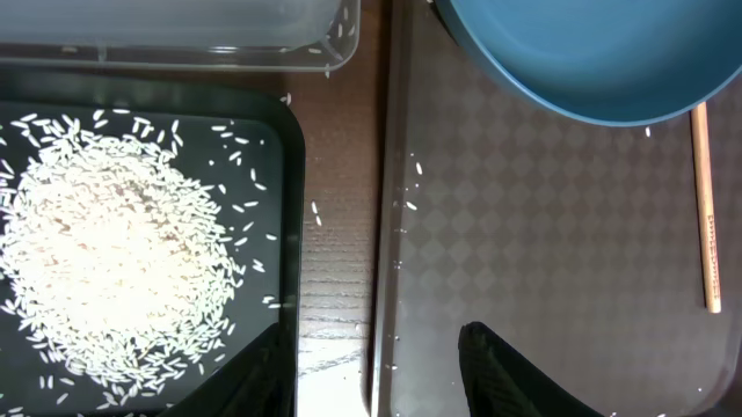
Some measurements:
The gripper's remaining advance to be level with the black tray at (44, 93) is 10.5 cm.
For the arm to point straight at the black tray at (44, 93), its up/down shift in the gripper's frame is 4.5 cm up.
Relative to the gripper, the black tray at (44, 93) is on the left.
